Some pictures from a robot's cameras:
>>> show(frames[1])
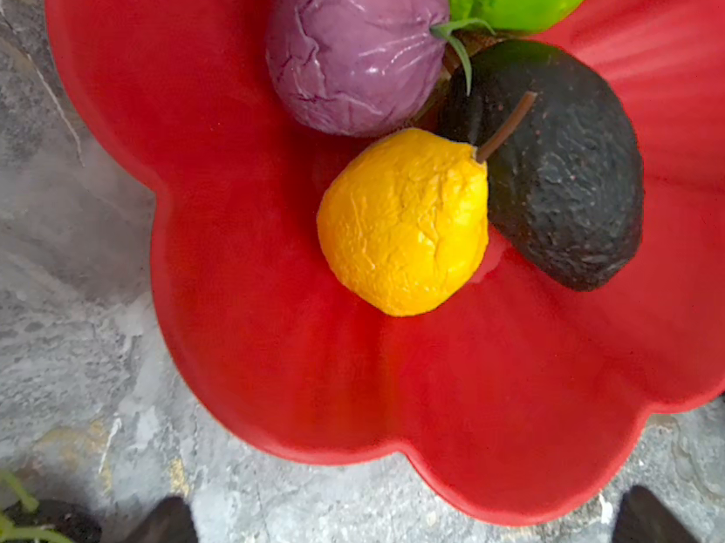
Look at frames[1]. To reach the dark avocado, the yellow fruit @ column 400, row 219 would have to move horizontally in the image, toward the right.
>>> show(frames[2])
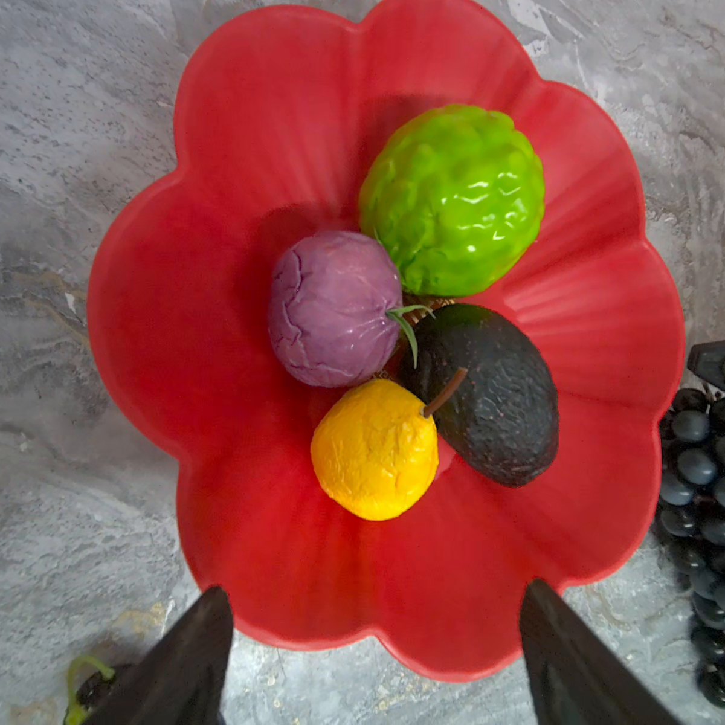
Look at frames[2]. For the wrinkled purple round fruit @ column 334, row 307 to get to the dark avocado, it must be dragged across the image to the right.
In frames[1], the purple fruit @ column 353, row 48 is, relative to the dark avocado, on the left.
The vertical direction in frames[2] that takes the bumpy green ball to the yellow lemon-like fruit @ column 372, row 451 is down.
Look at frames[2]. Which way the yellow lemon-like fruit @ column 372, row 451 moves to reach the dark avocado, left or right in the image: right.
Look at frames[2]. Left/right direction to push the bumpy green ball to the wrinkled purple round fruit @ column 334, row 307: left.
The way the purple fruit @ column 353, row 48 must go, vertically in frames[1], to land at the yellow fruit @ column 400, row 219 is down.
